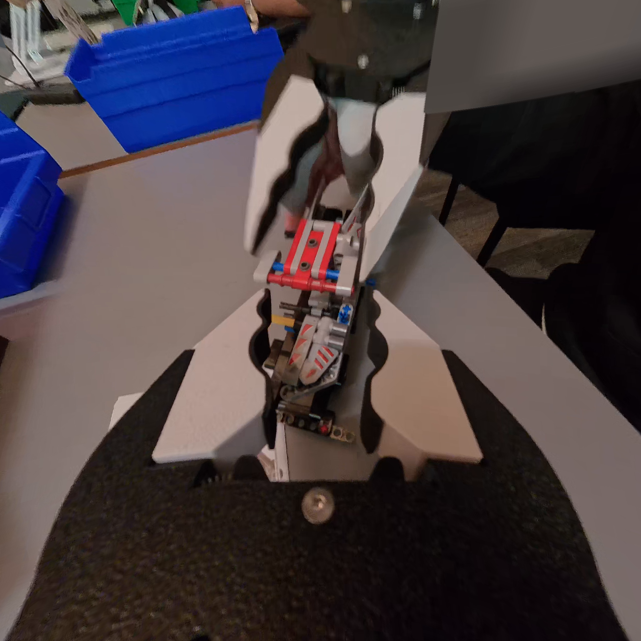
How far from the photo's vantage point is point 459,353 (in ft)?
0.669

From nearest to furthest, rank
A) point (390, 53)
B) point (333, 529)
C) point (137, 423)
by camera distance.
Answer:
point (333, 529)
point (137, 423)
point (390, 53)

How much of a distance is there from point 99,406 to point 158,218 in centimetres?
23.1

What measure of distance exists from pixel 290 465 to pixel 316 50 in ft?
0.802

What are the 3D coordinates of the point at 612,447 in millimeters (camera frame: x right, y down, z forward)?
(177, 77, 163)

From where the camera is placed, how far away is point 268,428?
0.073 m

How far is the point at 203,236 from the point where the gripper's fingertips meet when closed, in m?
0.218

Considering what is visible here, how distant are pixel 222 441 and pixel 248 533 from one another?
0.075 ft

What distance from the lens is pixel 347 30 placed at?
0.482 ft

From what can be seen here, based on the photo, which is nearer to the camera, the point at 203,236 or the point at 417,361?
the point at 417,361

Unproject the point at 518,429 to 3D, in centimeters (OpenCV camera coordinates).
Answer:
(5.0, 2.8, 6.8)

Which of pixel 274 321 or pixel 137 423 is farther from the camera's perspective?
pixel 274 321

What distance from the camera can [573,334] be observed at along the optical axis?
0.250m

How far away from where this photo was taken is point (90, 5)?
3858 millimetres

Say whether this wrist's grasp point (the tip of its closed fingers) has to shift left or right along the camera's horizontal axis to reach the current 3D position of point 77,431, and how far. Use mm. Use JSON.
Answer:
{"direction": "left", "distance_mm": 180}

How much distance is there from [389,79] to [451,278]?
0.157m

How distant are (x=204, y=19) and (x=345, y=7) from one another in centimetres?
52.6

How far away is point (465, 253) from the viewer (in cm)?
25.6

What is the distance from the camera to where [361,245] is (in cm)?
13.5

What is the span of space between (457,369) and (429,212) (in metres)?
0.257

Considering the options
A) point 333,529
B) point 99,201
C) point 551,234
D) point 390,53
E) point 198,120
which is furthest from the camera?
point 551,234

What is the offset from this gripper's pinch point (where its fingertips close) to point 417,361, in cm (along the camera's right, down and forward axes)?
(3.2, 2.8, -6.4)

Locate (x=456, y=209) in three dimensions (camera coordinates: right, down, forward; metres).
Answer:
(0.706, -0.576, 1.400)

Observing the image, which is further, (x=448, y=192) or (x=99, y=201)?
(x=448, y=192)

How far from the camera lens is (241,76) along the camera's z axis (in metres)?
0.400

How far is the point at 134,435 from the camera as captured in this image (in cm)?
6.6

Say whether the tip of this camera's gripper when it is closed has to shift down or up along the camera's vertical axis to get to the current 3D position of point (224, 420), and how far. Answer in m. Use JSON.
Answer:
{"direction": "down", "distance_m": 0.040}
